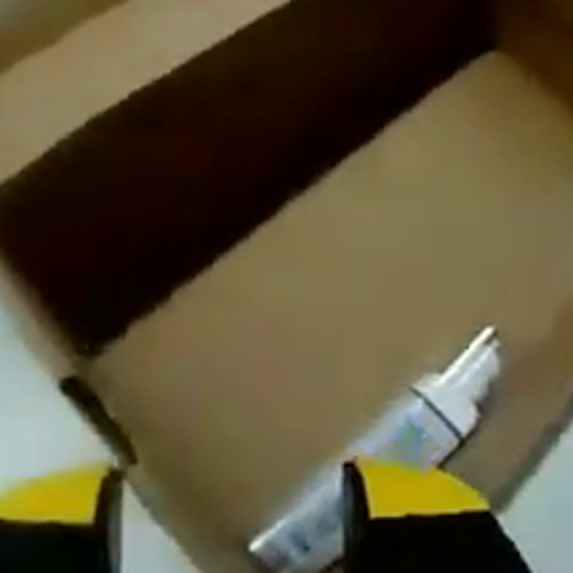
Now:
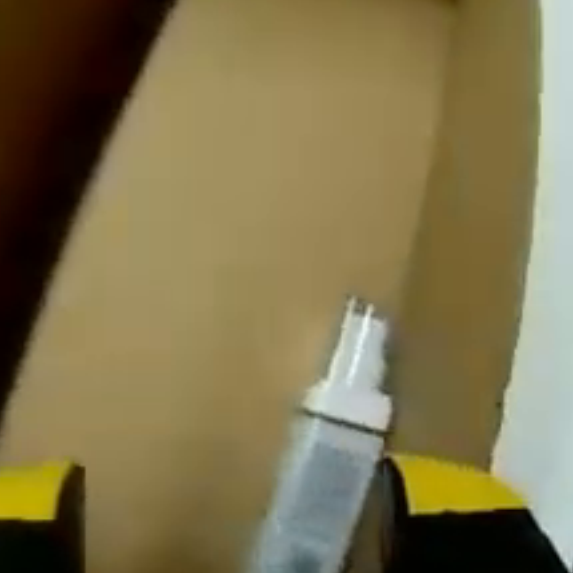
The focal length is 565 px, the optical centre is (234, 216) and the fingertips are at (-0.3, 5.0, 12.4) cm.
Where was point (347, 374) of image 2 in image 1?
[459, 379]
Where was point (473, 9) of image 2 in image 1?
out of view
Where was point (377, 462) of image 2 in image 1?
[446, 459]
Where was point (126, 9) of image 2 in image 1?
[402, 72]
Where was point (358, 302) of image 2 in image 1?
[491, 334]
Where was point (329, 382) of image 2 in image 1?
[443, 379]
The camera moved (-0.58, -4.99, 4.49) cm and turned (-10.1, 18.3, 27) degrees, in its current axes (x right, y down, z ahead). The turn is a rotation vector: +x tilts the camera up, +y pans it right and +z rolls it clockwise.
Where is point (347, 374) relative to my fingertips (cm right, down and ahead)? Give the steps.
Same point in image 1: (459, 379)
Lens distortion: large, but it mostly cancels out here
Corrected for the turn = (459, 379) rotated by (10.1, -18.3, -27) degrees = (292, 202)
Disparity in y = 202 − 374 = -172 px
Pixels from centre = 202 − 216 = -14 px
Depth = (focal length × move down − pixels from centre × move ahead) / disparity = (565 × (-4.99) − (-14) × 4.49) / (-172) = (-2819.35 − (-62.86)) / (-172) = -2756.49 / (-172) = 16.0 cm
Right of the camera ≈ 3.4 cm
Down from the camera ≈ 4.7 cm
From the fingertips = (right, down, depth) − fingertips = (3.4, 4.7, 16.0) − (-0.3, 5.0, 12.4) = (3.7, -0.3, 3.6) cm
Is that point where the fingertips would close? no
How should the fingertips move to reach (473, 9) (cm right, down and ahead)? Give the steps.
Same point in image 1: out of view, so can't triangulate
Estimated depth ≈ 21.5 cm
Right of the camera ≈ 10.2 cm
Down from the camera ≈ -8.9 cm
From the fingertips = (right, down, depth) − fingertips = (10.2, -8.9, 21.5) − (-0.3, 5.0, 12.4) = (10.5, -13.9, 9.1) cm
Is that point where the fingertips would close? no
